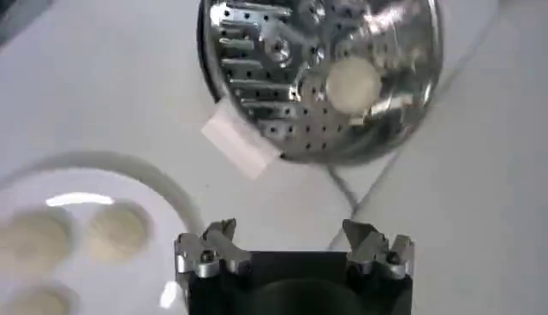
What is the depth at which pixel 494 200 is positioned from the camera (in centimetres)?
74.3

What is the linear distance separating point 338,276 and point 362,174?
495 millimetres

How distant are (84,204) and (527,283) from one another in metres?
1.124

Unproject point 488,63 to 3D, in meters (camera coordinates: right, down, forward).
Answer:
(0.526, -0.247, 0.699)

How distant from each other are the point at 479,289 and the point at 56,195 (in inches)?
37.78

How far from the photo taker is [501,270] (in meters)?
0.772

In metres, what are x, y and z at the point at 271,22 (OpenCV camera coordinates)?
(-0.008, -0.178, 0.359)

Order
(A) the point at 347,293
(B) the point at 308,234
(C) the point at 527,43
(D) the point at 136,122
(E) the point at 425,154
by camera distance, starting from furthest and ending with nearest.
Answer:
(C) the point at 527,43
(E) the point at 425,154
(B) the point at 308,234
(D) the point at 136,122
(A) the point at 347,293

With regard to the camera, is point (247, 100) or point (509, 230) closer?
point (247, 100)

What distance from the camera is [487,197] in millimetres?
733

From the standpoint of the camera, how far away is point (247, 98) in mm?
355

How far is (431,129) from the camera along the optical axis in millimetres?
647

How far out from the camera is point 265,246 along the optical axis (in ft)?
1.714

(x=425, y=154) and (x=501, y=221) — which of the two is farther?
(x=501, y=221)

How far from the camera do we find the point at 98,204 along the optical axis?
41.5 centimetres

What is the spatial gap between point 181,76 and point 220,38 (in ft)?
0.506

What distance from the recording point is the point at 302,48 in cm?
37.5

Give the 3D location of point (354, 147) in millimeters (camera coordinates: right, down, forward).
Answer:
(100, -20, 368)

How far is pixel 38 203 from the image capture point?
0.384 meters

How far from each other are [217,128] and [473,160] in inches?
27.23

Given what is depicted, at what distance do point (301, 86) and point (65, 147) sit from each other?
0.347m

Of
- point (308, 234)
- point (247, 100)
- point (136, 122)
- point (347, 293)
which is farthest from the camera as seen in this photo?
point (308, 234)

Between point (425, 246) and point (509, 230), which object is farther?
point (509, 230)
